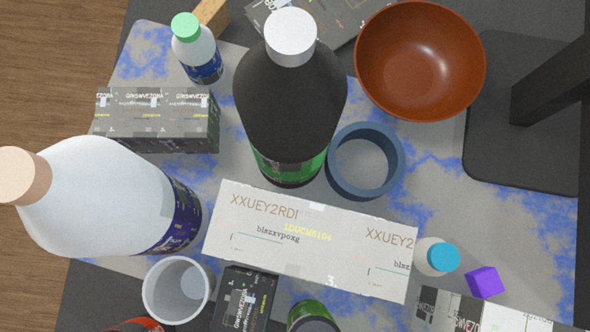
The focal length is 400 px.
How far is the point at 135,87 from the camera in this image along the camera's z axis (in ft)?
1.53

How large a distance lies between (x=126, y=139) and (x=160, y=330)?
21.8 centimetres

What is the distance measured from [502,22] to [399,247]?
0.44 meters

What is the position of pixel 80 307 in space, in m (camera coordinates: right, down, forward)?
(-0.263, 0.173, 0.489)

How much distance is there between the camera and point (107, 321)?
0.49 m

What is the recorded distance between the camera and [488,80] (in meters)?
0.55

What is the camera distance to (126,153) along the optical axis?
28.7 cm

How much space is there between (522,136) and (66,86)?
4.886ft

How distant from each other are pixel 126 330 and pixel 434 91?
467mm

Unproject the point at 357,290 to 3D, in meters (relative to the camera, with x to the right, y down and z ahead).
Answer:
(0.046, 0.092, 0.295)

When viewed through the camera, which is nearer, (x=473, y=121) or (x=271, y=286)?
(x=271, y=286)

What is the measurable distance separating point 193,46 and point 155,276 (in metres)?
0.26

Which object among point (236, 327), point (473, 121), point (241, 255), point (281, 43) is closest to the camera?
point (281, 43)

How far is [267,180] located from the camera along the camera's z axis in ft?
1.72

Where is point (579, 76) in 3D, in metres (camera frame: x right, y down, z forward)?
(0.289, -0.091, 0.406)

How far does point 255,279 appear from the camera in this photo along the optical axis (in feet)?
1.41

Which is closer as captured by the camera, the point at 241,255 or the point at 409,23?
the point at 241,255

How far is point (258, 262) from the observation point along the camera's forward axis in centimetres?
29.8

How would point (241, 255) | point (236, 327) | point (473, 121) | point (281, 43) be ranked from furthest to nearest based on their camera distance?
point (473, 121) → point (236, 327) → point (241, 255) → point (281, 43)

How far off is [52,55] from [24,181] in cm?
154.4

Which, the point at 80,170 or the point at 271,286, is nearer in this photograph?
the point at 80,170

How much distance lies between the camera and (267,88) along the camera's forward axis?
26.2cm

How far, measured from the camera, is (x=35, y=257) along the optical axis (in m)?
1.33
